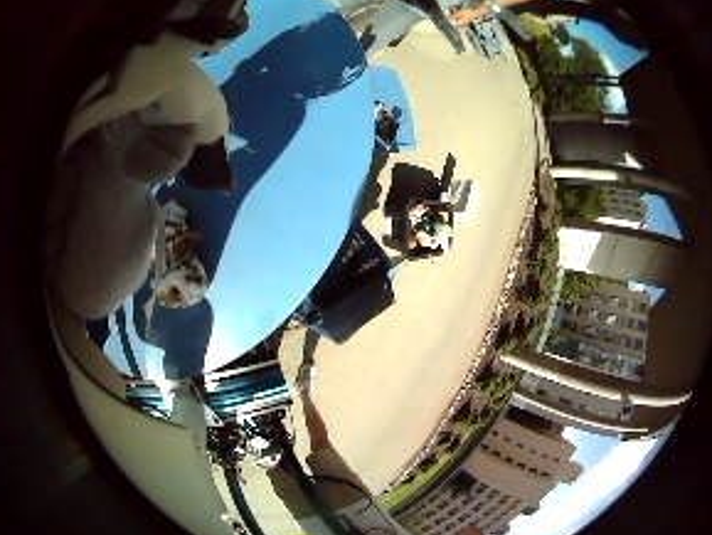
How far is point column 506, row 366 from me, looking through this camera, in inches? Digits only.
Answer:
155.8
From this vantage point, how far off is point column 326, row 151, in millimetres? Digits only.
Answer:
327
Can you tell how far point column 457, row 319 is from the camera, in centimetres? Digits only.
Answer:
239.3
